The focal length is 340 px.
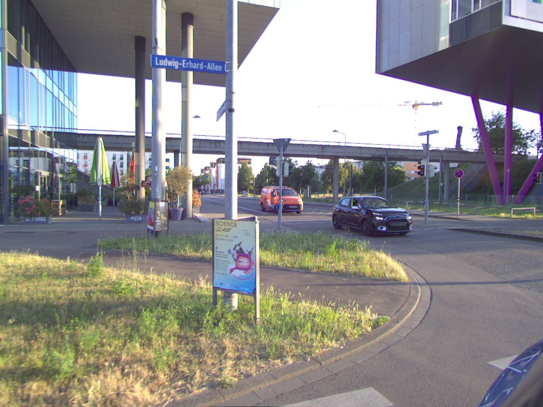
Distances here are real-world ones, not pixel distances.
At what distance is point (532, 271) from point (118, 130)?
3567 cm

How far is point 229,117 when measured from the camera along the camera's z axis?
4196 mm

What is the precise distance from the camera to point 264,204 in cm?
2688

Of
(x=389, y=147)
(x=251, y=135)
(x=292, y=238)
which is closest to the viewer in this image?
(x=292, y=238)

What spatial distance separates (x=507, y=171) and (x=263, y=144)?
29.8m

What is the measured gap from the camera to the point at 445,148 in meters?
48.6

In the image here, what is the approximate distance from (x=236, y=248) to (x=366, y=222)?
21.0ft

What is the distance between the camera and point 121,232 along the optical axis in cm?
1174

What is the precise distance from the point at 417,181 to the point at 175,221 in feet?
208

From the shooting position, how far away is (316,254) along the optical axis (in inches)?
330

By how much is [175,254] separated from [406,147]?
44.3 meters

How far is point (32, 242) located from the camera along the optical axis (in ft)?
30.0

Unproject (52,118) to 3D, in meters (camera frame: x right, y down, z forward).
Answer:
(-13.52, -5.08, 19.87)

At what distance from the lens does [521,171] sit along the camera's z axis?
49.0 m

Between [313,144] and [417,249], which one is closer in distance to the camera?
[417,249]

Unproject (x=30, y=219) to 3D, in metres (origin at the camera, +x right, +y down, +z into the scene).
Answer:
(-10.44, 0.68, 13.89)

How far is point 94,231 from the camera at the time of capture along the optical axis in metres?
11.8

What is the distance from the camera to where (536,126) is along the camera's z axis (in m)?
59.9

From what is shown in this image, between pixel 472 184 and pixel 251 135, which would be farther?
pixel 472 184

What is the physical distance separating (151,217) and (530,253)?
10.5 metres

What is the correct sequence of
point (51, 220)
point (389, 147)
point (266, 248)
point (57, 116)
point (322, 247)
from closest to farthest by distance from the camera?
point (266, 248) < point (322, 247) < point (51, 220) < point (57, 116) < point (389, 147)

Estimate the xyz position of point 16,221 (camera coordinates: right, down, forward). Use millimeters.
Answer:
(-11611, 796, 14568)

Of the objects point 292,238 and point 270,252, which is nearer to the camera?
point 270,252
